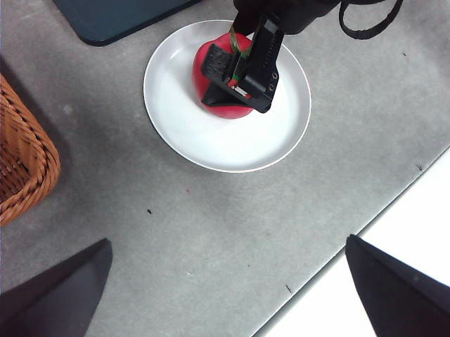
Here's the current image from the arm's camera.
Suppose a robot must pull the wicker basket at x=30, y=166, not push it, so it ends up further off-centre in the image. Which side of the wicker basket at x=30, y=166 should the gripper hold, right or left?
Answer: left
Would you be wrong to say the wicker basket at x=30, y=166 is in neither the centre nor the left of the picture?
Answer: yes
